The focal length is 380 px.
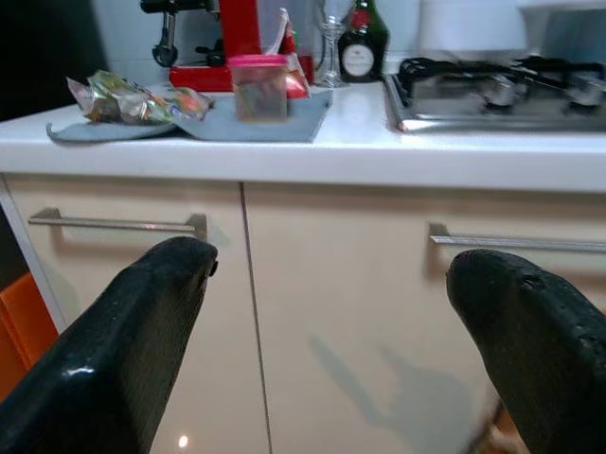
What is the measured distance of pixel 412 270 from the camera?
392mm

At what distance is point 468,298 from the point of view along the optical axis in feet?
0.311

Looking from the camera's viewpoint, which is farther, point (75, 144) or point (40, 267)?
point (40, 267)

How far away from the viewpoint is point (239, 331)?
18.93 inches

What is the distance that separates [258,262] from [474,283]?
346mm

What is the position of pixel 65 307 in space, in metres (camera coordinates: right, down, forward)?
(-0.321, 0.120, 0.519)

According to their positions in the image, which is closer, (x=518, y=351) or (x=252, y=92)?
(x=518, y=351)

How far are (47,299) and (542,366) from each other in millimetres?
596

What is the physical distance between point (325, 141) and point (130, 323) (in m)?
0.311

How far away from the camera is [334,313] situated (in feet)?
1.439

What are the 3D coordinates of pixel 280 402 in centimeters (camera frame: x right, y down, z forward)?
(-2.9, 25.6, 53.3)

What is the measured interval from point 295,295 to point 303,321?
0.038 meters

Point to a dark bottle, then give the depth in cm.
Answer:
[361, 47], 71.2 cm

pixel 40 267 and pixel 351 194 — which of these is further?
pixel 40 267

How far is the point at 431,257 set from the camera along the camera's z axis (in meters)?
0.381

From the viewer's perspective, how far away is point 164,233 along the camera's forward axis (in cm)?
41.8

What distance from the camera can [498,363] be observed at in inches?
3.29

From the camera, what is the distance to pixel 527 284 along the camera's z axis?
0.241ft
